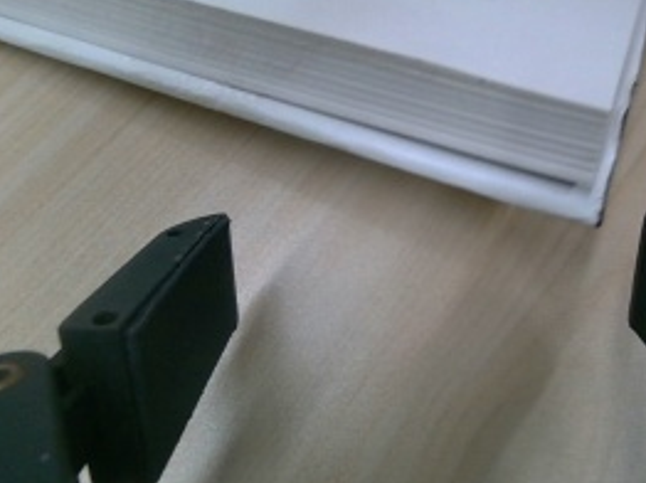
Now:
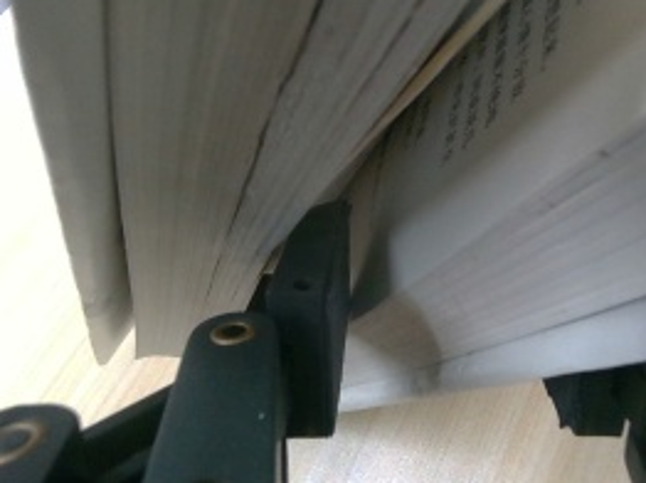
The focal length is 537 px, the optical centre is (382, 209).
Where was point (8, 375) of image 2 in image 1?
out of view
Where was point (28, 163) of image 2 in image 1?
out of view
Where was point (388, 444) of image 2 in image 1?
[172, 126]
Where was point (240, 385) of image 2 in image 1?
on the gripper
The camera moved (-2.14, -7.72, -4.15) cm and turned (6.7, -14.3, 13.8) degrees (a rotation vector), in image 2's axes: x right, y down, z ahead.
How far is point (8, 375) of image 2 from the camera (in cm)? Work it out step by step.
In image 1: out of view, so can't triangulate
Estimated depth ≈ 24.0 cm
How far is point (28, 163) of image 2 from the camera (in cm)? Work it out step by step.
In image 1: out of view, so can't triangulate
Estimated depth ≈ 30.6 cm
